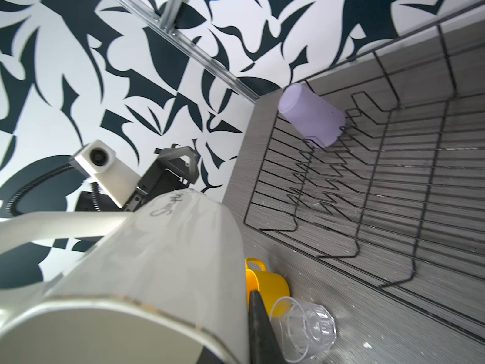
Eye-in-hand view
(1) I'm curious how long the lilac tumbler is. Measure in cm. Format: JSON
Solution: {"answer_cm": 13.9}
